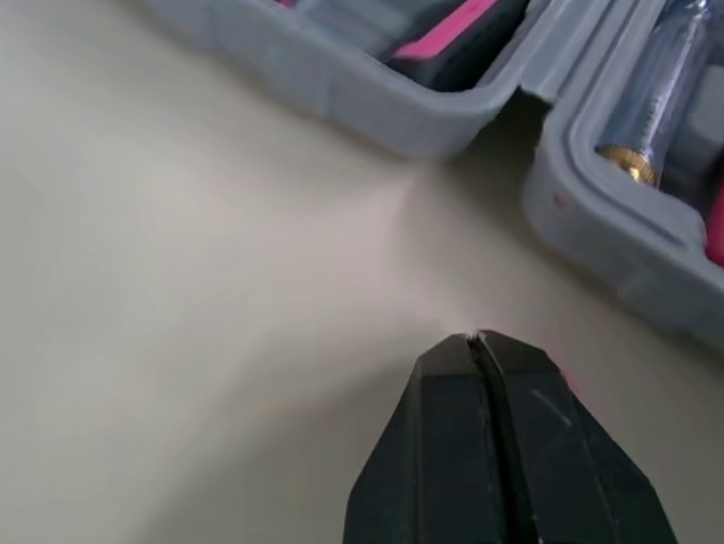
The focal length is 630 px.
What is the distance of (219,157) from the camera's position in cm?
11.4

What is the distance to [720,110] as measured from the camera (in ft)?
0.39

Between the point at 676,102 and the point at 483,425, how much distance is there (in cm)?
8.5

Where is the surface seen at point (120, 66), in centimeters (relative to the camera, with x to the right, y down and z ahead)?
(-4.4, -3.8, 11.9)

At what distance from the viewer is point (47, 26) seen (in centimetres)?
12.1

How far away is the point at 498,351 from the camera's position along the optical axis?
3.23 inches

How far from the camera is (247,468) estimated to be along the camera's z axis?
93mm

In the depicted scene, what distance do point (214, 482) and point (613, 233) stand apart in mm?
72

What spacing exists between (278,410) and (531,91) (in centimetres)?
6.5

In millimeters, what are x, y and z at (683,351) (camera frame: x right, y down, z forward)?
(61, 15, 112)

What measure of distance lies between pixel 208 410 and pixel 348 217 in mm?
40

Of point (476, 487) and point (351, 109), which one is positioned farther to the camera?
point (351, 109)

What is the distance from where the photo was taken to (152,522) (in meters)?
0.09

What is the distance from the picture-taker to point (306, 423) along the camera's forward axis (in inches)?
3.81

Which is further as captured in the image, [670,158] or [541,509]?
[670,158]

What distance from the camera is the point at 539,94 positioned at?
0.10 meters

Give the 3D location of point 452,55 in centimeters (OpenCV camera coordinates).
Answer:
(1.6, -3.7, 10.7)

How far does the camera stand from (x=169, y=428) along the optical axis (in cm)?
9.5

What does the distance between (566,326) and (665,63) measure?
0.06 m

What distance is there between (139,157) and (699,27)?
0.378ft

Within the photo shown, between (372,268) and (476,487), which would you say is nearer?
(476,487)
